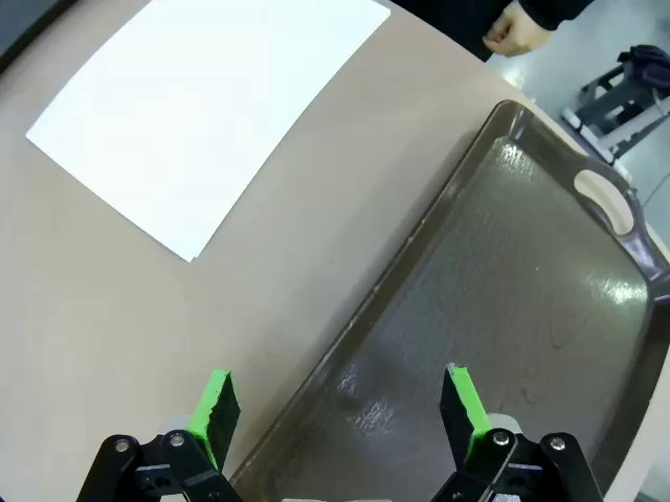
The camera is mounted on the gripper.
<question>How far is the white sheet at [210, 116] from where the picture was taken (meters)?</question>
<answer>0.265</answer>
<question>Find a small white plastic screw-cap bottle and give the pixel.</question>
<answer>no small white plastic screw-cap bottle in view</answer>
